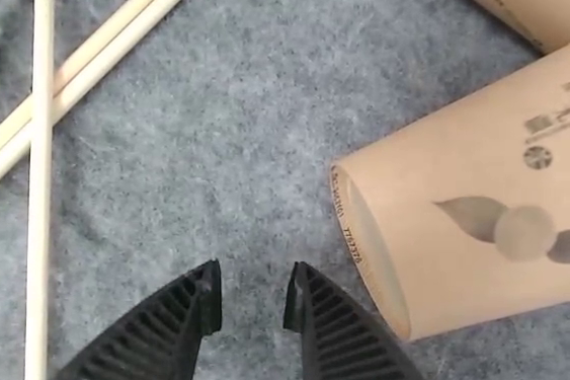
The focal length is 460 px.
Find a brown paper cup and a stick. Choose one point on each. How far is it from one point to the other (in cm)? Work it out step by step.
Brown paper cup: pixel (454, 205), depth ≈ 10.6 cm
Stick: pixel (15, 149), depth ≈ 14.3 cm
Gap across the image ≈ 12.2 cm
Depth gap = 14.3 − 10.6 = 3.7 cm
Straight-line distance = √(gap across the image² + depth gap²) = √(12.2² + 3.7²) = 12.7 cm
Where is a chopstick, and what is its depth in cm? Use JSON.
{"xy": [39, 227], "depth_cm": 13.7}
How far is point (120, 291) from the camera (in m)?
0.145
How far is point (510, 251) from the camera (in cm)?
10.4
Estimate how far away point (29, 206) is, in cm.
13.8
